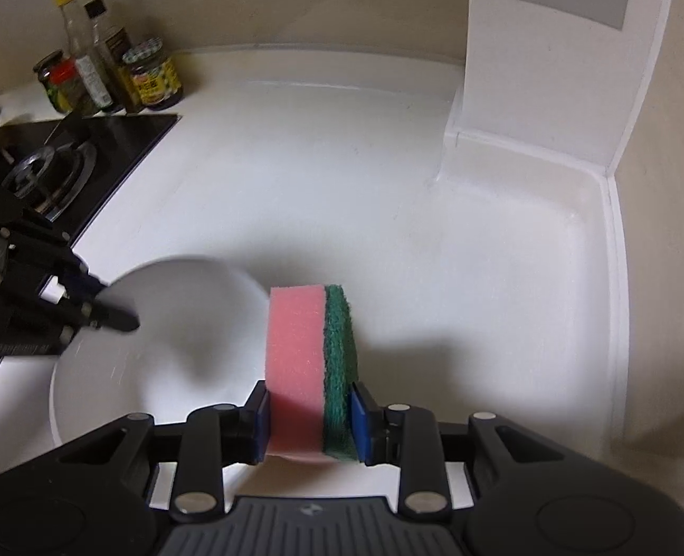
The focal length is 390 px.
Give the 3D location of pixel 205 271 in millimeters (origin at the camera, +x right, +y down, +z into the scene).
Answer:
(-76, -4, 213)

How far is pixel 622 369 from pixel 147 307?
29.7 centimetres

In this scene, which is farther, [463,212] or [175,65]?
[175,65]

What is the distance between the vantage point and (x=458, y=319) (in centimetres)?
28.3

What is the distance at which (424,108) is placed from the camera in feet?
1.395

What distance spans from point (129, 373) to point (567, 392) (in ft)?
1.020

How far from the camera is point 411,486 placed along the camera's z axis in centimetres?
6.3

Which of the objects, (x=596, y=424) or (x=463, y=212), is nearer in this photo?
(x=596, y=424)

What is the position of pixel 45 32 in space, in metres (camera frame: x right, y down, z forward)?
(-0.578, -0.510, 0.506)

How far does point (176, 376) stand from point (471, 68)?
1.021 feet

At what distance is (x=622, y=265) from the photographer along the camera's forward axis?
22.6cm

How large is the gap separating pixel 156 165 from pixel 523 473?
18.38 inches

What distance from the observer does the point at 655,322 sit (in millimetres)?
172

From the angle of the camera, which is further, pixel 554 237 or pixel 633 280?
pixel 554 237

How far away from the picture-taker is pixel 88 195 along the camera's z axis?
1.328 feet

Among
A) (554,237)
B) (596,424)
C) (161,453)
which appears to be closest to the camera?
(161,453)

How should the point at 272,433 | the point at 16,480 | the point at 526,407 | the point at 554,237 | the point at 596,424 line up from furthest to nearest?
the point at 554,237
the point at 526,407
the point at 596,424
the point at 272,433
the point at 16,480

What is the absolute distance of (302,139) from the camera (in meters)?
0.409

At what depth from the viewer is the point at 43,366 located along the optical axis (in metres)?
0.282

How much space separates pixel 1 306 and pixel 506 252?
1.158ft

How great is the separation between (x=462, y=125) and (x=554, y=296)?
158mm

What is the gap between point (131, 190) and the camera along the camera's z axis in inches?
15.60

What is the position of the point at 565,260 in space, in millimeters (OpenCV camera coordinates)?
(192, -18, 302)
